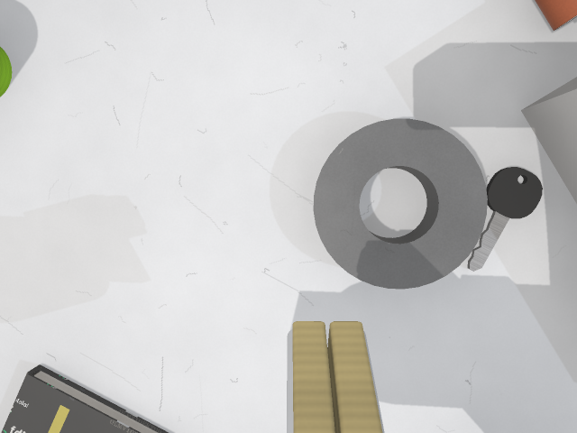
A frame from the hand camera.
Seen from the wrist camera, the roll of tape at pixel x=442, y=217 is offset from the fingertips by 0.053 m right.
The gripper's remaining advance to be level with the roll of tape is 0.067 m.
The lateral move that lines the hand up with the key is 0.086 m right.
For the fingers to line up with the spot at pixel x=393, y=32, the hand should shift 0.037 m right.
